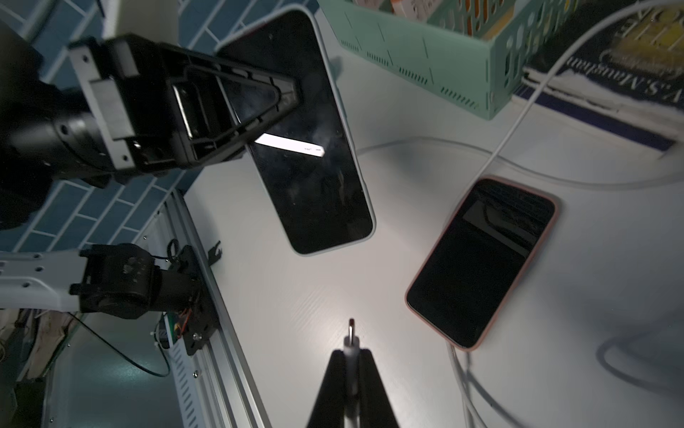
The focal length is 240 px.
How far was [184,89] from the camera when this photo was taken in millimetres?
130

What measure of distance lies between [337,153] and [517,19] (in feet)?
0.643

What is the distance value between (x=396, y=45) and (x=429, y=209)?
20.0 cm

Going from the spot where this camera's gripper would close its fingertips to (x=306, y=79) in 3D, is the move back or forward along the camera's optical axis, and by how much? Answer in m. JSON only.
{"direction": "forward", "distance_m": 0.042}

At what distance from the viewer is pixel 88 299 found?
12.00 inches

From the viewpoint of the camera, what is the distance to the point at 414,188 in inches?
11.65

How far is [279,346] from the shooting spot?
12.38 inches

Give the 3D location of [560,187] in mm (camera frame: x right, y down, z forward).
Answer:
(204, -28, 225)

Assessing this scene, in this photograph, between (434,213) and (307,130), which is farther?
(434,213)

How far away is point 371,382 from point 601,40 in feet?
1.097

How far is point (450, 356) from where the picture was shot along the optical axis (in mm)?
221

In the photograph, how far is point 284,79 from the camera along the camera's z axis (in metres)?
0.133

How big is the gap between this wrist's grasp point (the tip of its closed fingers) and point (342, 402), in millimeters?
31

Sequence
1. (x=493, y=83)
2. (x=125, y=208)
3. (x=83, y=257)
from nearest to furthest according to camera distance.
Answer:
(x=493, y=83) < (x=83, y=257) < (x=125, y=208)

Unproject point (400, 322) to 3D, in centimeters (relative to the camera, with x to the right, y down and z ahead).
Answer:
(6.0, 10.0, 25.1)

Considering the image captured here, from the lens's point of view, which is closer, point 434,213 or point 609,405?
point 609,405

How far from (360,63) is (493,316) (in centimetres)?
41.0

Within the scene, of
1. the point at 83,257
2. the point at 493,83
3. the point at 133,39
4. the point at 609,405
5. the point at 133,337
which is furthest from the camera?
the point at 133,337

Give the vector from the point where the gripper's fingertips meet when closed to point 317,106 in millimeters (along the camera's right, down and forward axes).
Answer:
(-16, -113, 47)

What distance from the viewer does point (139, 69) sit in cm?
11.6

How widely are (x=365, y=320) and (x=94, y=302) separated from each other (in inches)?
13.80

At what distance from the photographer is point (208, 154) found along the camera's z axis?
14.1cm

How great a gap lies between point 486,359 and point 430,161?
202 millimetres

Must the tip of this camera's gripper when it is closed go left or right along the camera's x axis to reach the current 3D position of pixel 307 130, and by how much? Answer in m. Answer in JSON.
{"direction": "left", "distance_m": 0.023}

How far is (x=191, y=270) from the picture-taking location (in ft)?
1.440

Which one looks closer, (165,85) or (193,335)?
(165,85)

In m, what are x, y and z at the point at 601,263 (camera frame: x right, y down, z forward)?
(0.208, 0.033, 0.194)
